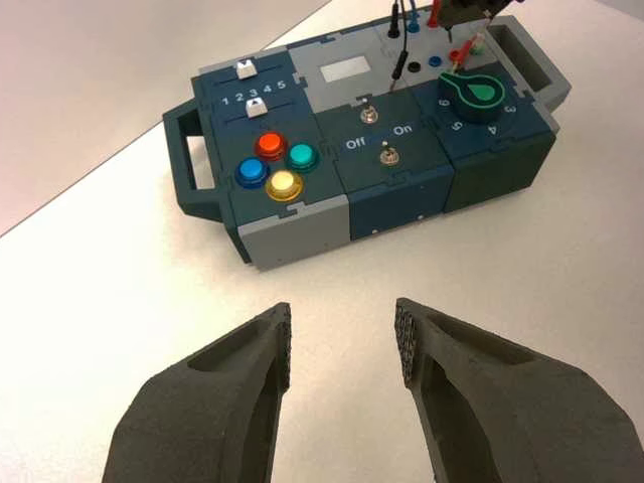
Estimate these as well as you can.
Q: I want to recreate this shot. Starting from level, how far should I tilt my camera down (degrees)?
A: 63
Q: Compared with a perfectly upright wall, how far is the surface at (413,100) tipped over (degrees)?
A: 90
